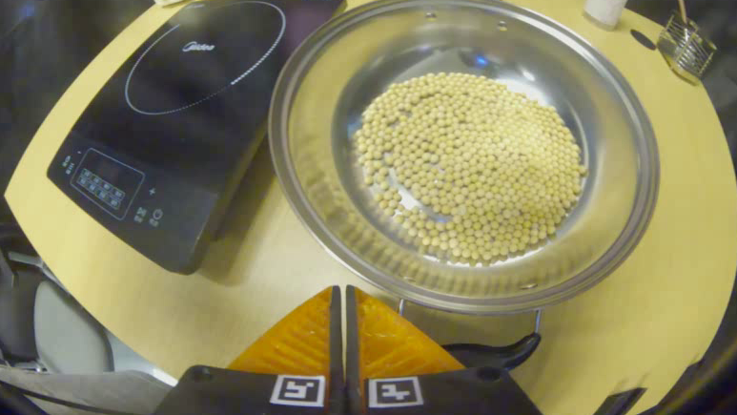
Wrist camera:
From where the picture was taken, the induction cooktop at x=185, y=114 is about 19.2 centimetres away.
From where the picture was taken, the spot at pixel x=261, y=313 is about 18.8 centimetres away.
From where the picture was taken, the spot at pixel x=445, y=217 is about 20.6 centimetres away.
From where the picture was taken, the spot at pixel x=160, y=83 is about 20.5 centimetres away.
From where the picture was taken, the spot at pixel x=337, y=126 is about 21.5 centimetres away.
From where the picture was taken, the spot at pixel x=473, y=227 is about 20.1 centimetres away.
